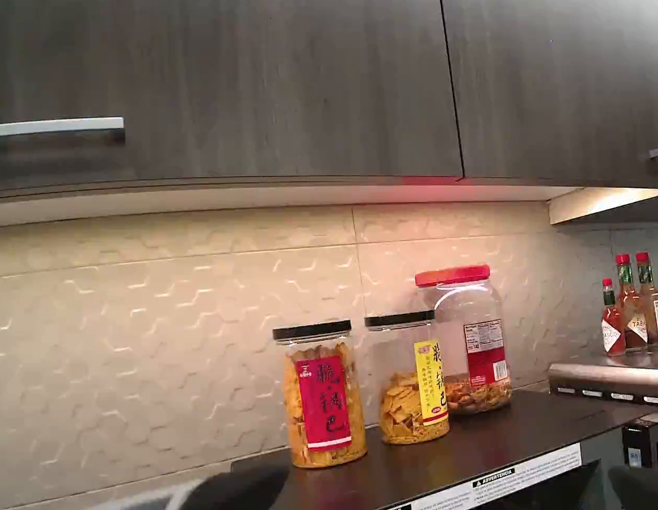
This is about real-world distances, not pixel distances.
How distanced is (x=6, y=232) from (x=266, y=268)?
13.83 inches

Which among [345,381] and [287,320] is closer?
[345,381]

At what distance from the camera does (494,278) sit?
93.6 centimetres

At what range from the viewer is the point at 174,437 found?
28.72 inches

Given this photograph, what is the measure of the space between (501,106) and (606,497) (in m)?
0.476

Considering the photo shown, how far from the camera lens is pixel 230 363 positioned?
77.0 centimetres

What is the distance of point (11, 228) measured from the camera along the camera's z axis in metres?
0.712

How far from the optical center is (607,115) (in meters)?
0.611

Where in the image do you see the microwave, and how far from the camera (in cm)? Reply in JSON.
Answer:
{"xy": [507, 447], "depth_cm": 54.0}

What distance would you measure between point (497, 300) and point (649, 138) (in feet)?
1.057

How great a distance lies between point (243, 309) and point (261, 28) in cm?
42.0

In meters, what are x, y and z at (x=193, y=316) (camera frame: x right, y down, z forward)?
(-0.196, 0.085, 0.766)

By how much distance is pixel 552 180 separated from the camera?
57.2 centimetres

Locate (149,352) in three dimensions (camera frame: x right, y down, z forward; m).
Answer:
(-0.252, 0.131, 0.740)

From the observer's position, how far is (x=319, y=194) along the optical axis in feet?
2.366

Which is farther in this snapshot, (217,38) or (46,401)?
(46,401)

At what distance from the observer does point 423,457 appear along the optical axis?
1.833 ft
